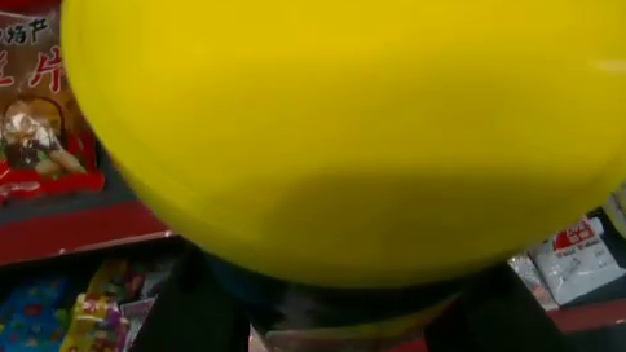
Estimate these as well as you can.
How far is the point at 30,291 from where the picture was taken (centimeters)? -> 80.9 centimeters.
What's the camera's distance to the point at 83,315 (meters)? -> 0.761 meters.
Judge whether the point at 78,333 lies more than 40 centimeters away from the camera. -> Yes.
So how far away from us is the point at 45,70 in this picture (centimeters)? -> 42.2 centimeters.
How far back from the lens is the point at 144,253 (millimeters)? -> 864 millimeters.
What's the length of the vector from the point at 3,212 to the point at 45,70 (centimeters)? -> 15.0 centimeters.
